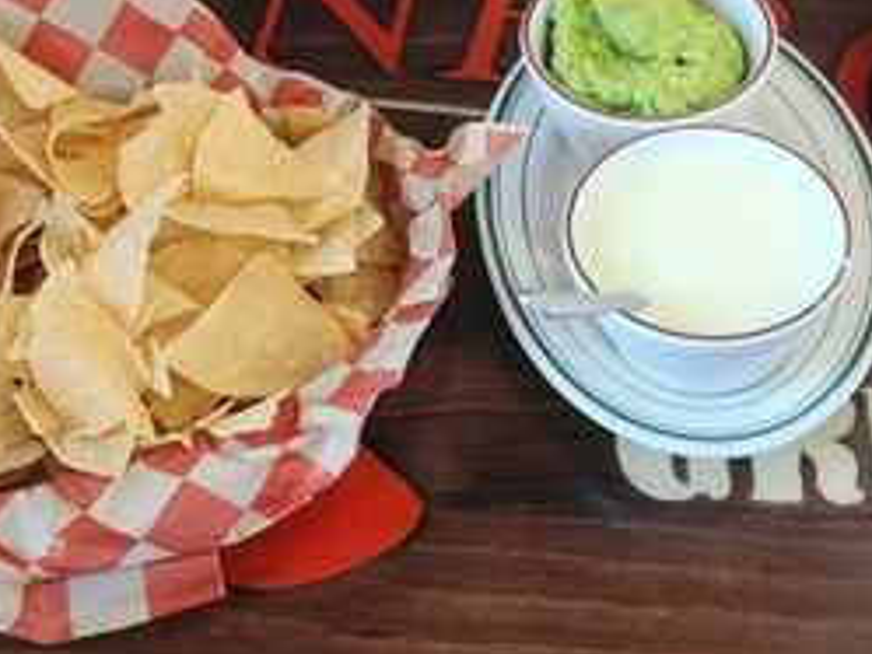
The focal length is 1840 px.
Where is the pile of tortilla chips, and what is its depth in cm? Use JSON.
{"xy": [8, 288], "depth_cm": 65.3}
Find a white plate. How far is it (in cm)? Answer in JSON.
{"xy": [597, 358], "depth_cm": 67.8}
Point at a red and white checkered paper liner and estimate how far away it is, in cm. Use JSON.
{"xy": [166, 487], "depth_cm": 60.4}
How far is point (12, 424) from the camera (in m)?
0.615
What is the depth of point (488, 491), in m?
0.659
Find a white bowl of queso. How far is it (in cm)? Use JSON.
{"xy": [709, 253], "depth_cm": 67.7}
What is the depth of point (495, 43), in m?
0.811
